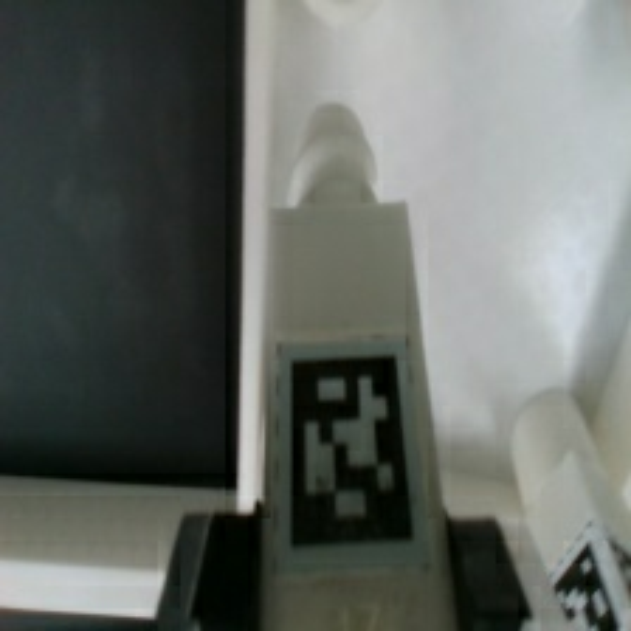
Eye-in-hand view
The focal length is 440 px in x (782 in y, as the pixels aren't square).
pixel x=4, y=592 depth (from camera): 8.1 in
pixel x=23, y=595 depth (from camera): 8.2 in
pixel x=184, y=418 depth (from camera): 8.5 in
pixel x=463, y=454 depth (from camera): 8.4 in
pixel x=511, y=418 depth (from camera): 8.2 in
